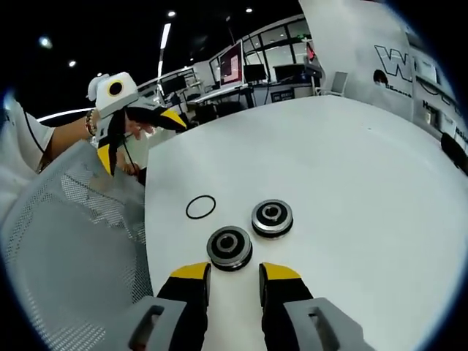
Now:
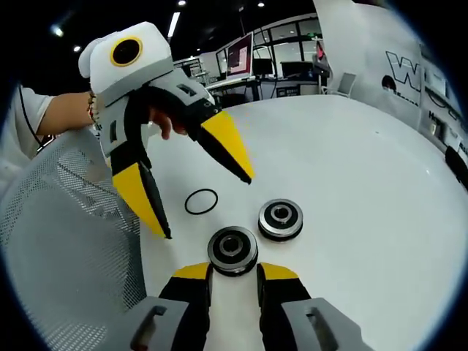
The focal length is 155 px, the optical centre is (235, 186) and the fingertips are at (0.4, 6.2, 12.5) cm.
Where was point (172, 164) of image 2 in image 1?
[172, 174]
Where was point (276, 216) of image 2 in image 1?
[267, 215]
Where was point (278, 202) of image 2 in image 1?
[268, 203]
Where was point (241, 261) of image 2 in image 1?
[236, 256]
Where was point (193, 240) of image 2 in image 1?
[194, 242]
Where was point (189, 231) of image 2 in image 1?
[190, 234]
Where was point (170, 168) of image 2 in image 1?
[171, 178]
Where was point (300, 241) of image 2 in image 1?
[291, 237]
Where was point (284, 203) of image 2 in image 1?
[274, 203]
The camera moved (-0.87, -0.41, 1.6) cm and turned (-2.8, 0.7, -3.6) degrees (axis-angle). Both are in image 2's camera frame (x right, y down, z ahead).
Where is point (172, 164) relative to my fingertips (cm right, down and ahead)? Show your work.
Match in image 1: (172, 174)
Lens distortion: small
With the camera's turn undone = (172, 174) rotated by (2.8, -0.7, 3.6) degrees = (171, 162)
Disparity in y = 162 - 164 = -2 px, too small to triangulate
Estimated depth ≈ 27.6 cm
Right of the camera ≈ -12.1 cm
Down from the camera ≈ -4.2 cm
Offset = (right, down, depth) - fingertips = (-12.1, -4.2, 27.6) - (0.4, 6.2, 12.5) = (-12.5, -10.4, 15.1) cm
Would the fingertips close on that exact spot? no
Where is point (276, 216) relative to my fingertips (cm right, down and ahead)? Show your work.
Match in image 1: (267, 215)
Lens distortion: small
With the camera's turn undone = (267, 215) rotated by (2.8, -0.7, 3.6) degrees = (263, 209)
Disparity in x = 263 - 276 = -13 px
Pixels from centre = 263 - 235 = 28 px
Depth = (focal length · move right - pixels from centre · move ahead) / disparity = (155 · (-0.87) - 28 · 1.6) / (-13) = (-134.85 - 44.8) / (-13) = -179.65 / (-13) = 13.8 cm
Right of the camera ≈ 3.8 cm
Down from the camera ≈ 2.8 cm
Offset = (right, down, depth) - fingertips = (3.8, 2.8, 13.8) - (0.4, 6.2, 12.5) = (3.4, -3.4, 1.3) cm
Would the fingertips close on that exact spot? no
